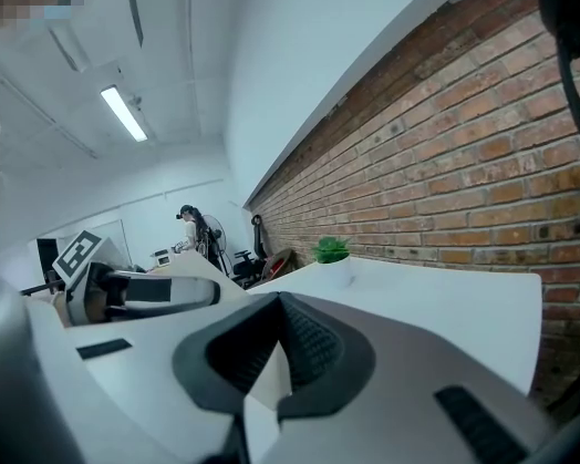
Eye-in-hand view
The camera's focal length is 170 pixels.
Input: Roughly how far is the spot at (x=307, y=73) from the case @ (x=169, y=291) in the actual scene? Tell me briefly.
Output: The Euclidean distance from the spot at (x=307, y=73) to the case @ (x=169, y=291) measures 0.904 metres.
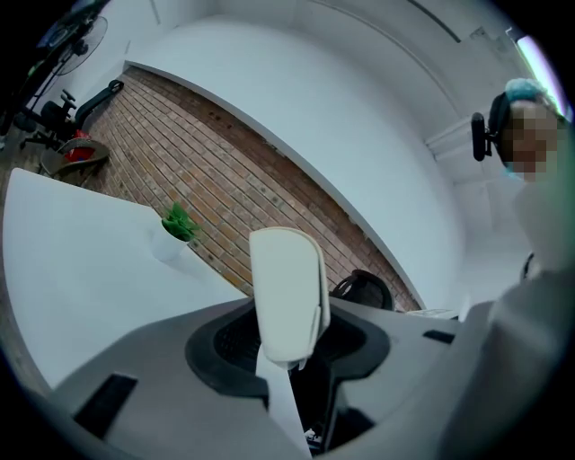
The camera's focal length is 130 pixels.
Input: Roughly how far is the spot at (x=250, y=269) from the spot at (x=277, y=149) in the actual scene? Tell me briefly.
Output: The Euclidean distance from the spot at (x=250, y=269) to the spot at (x=277, y=149) measures 0.733 metres.
